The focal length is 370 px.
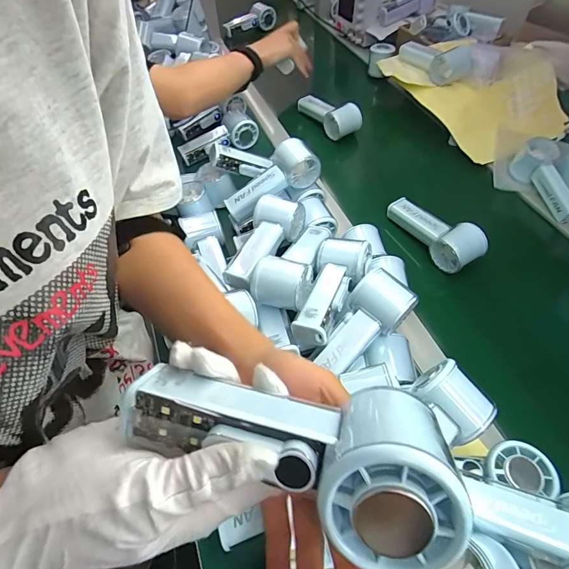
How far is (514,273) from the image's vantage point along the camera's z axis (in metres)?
0.738

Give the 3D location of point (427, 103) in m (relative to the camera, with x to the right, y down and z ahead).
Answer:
(0.279, -0.353, 0.706)

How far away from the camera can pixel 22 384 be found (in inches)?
6.76

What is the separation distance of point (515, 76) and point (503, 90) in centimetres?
6.0

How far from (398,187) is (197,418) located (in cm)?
74.7

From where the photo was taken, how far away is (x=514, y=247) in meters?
0.709

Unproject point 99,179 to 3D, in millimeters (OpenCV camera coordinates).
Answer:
(-99, -56, 197)

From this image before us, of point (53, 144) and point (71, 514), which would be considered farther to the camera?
point (53, 144)

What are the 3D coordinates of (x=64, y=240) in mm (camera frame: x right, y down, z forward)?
(-106, -22, 179)

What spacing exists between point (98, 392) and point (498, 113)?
81.2 centimetres

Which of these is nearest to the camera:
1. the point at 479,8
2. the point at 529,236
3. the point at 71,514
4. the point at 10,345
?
the point at 71,514

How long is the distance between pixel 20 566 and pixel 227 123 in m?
0.718

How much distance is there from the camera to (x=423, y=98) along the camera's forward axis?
0.713m

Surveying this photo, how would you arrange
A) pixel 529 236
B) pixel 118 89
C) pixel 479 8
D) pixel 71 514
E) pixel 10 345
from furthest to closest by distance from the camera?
pixel 479 8 > pixel 529 236 > pixel 118 89 > pixel 10 345 > pixel 71 514

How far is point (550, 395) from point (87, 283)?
2.871 ft

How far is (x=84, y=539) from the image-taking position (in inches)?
5.63

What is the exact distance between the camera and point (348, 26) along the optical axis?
93.7cm

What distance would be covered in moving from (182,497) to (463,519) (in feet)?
0.350

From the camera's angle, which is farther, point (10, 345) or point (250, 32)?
point (250, 32)

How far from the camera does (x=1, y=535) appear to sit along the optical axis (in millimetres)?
145

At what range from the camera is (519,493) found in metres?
0.307

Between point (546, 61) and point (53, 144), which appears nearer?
point (53, 144)

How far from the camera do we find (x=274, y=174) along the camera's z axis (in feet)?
1.791
